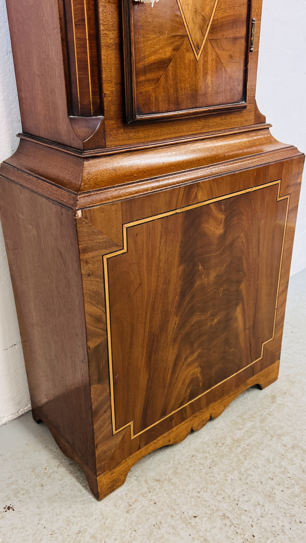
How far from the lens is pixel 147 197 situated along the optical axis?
1.00 m

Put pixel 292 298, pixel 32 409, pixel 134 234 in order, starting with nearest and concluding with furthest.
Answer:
pixel 134 234 → pixel 32 409 → pixel 292 298

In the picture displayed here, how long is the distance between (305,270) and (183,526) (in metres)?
1.66

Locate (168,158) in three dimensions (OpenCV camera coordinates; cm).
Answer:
(4, -27, 108)

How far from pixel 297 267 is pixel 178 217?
5.11 ft

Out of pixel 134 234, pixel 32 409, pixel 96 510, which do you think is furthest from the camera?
pixel 32 409

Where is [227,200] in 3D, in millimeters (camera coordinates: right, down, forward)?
(197, -188, 1193)

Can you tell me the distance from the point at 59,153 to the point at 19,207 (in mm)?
185

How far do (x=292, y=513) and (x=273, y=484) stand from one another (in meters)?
0.10

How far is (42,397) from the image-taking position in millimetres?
1403

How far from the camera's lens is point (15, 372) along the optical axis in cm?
149

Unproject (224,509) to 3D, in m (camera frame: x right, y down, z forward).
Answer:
(0.19, 0.63, 1.21)

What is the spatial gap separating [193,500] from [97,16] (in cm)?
120

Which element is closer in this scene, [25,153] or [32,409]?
[25,153]

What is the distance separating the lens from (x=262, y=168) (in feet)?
4.06

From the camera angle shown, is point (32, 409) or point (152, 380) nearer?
point (152, 380)

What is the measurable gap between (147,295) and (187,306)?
17 cm

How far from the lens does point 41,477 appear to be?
4.32ft

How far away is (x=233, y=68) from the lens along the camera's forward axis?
1186 mm

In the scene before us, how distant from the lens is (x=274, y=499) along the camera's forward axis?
124 centimetres

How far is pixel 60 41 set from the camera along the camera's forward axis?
92cm

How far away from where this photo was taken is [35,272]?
1164 mm
